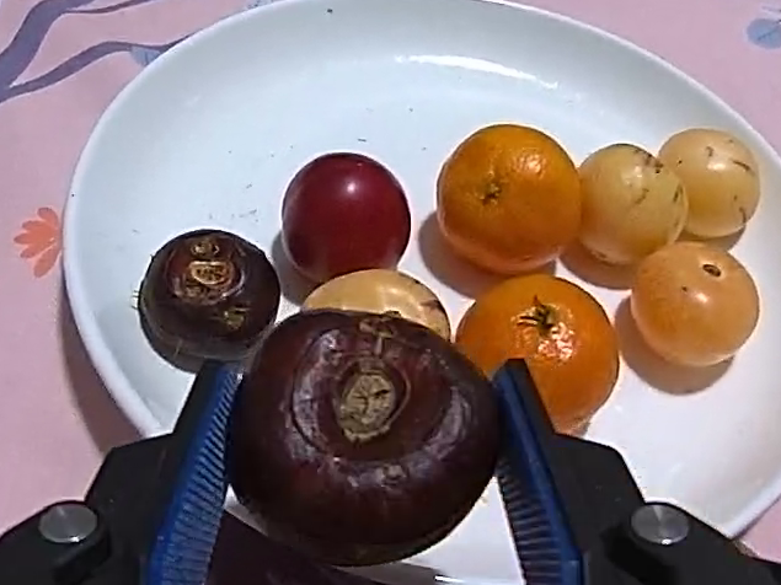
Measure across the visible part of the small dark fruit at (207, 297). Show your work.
Physical size ≈ 4.0 cm
Opposite edges: (139, 313), (278, 281)
Apparent size = √((278 − 139)² + (313 − 281)²) = 143 px
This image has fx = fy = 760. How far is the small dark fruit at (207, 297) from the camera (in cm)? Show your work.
Depth = focal length × physical size ÷ apparent size = 760 × 4.0 ÷ 143 = 21.3 cm
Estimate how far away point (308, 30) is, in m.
0.31
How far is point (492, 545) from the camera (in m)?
0.18
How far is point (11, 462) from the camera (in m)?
0.19
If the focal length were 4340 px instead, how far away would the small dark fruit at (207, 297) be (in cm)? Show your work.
Depth = focal length × physical size ÷ apparent size = 4340 × 4.0 ÷ 143 = 121.4 cm
